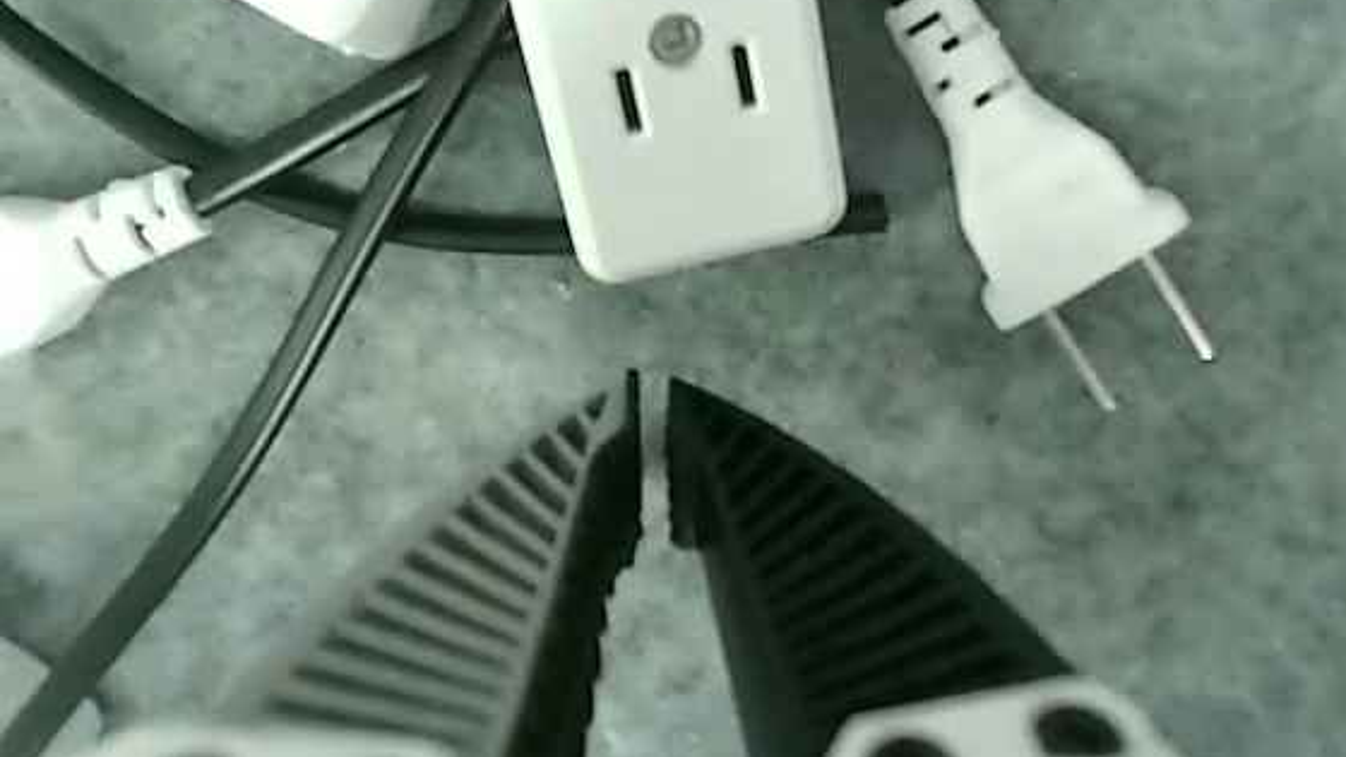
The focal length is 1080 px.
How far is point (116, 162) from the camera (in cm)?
14.1
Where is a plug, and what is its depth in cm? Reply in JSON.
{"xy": [1053, 207], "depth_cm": 12.1}
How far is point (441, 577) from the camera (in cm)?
9.2
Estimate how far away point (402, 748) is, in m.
0.071
